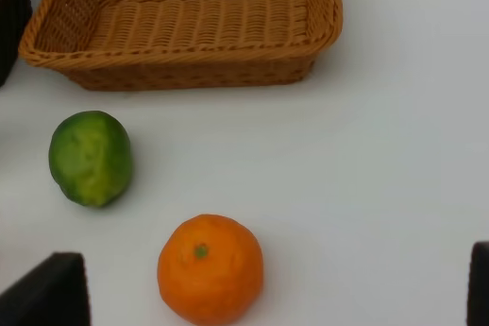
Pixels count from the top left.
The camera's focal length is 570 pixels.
Which is farther away in this picture, the green lime or the tan basket?
The tan basket.
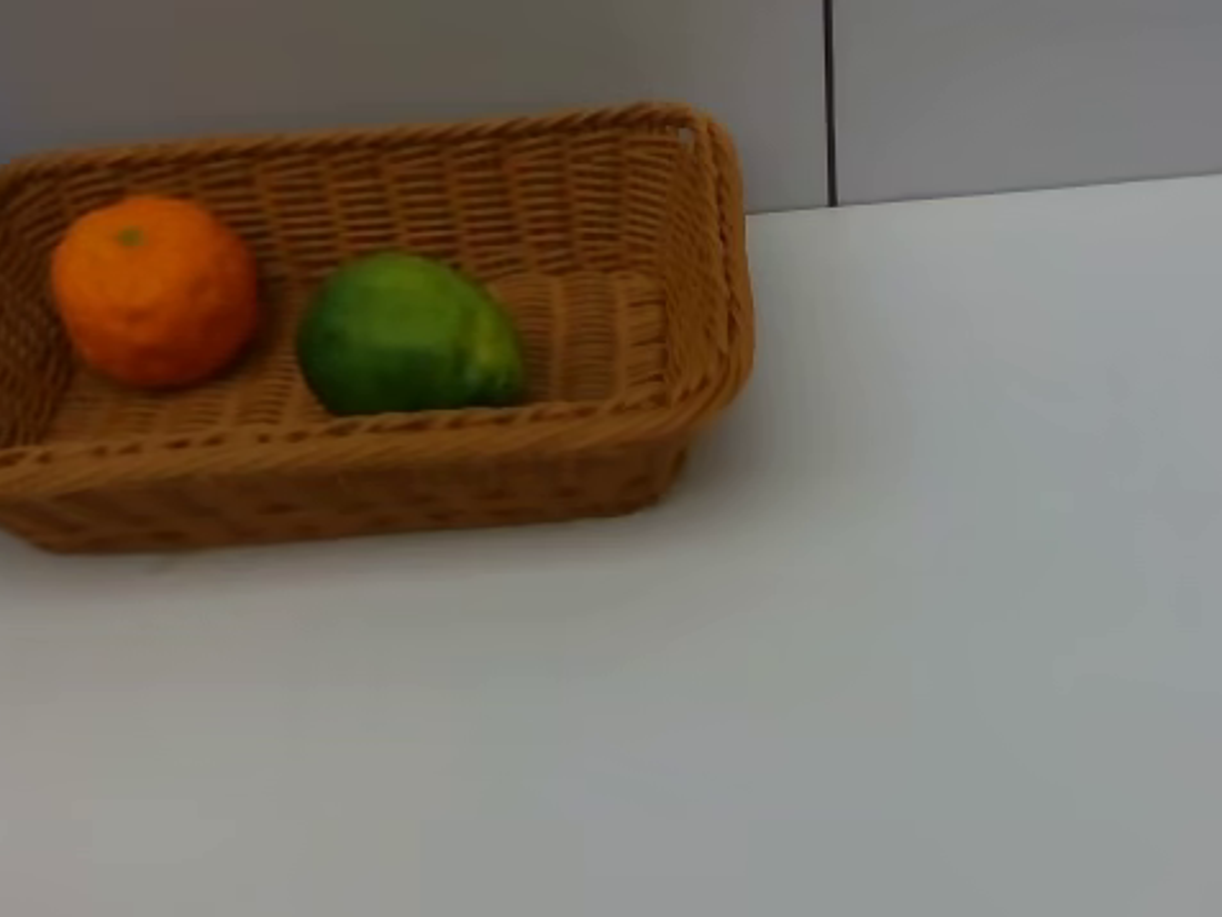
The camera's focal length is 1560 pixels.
Which is farther away in this picture, the green lime or the tan basket?
The tan basket.
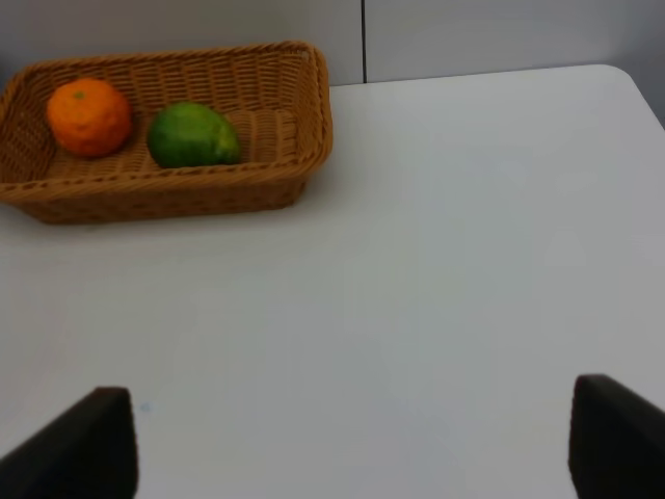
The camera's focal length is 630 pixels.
Which is farther away in this picture, the green lime or the tan basket?
The tan basket.
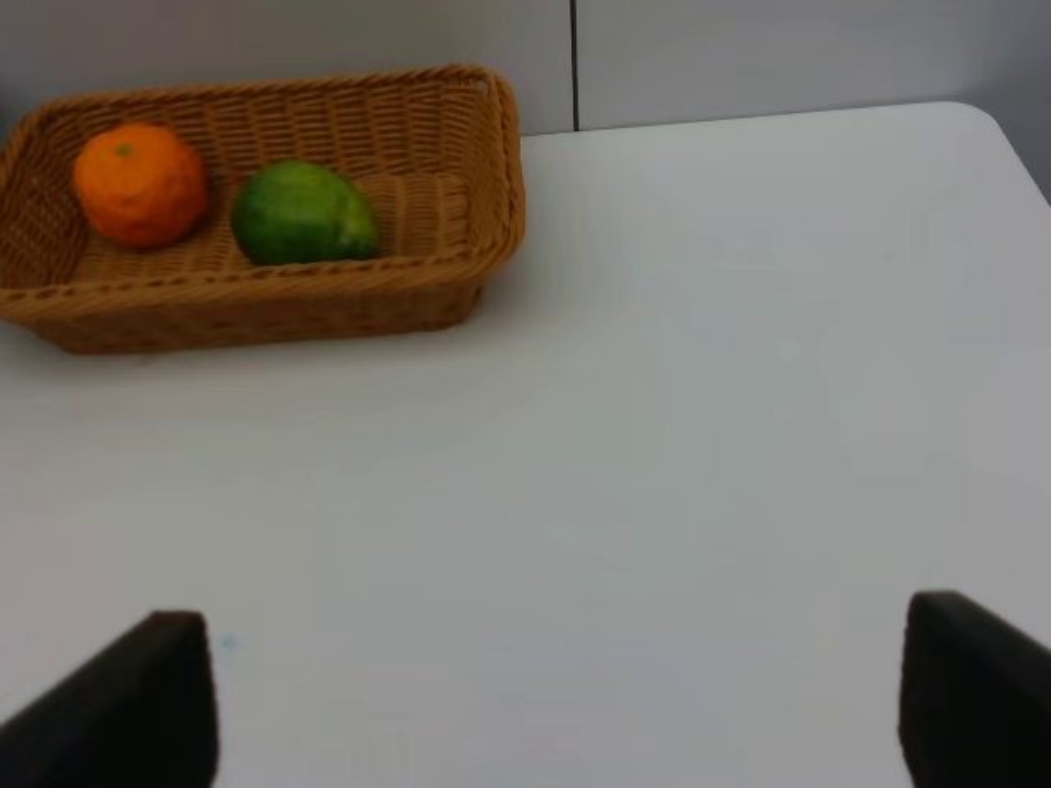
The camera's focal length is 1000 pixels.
Which is farther away in this picture, the tan basket or the green lime?
The tan basket.
